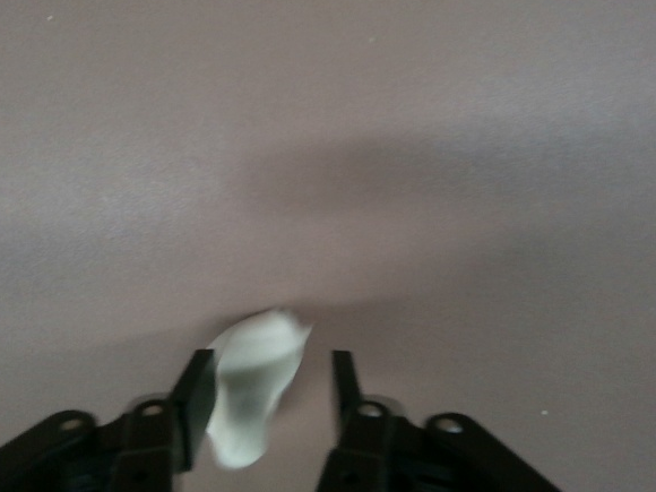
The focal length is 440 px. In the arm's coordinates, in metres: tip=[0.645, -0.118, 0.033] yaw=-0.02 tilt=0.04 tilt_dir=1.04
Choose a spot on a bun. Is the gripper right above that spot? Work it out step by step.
Bun: pixel (255, 385)
Where the gripper would land: (273, 372)
Gap right in the picture: about -0.007 m
Gap up in the picture: about -0.004 m
Picture right, in the arm's axes = (cos(yaw), sin(yaw)) = (cos(-0.02), sin(-0.02)) = (1.000, -0.020)
Picture up, in the arm's axes = (-sin(yaw), cos(yaw)) = (0.020, 1.000)
Move = gap right * picture right + gap up * picture up = -0.007 * (1.000, -0.020) + (-0.004) * (0.020, 1.000) = (-0.007, -0.004) m
Goal = tip + move = (0.645, -0.118) + (-0.007, -0.004) = (0.638, -0.122) m
Distance to move = sqrt((-0.007)^2 + (-0.004)^2) = 0.008 m
Lined up (within 0.02 m)? 0.008 < 0.02, so yes
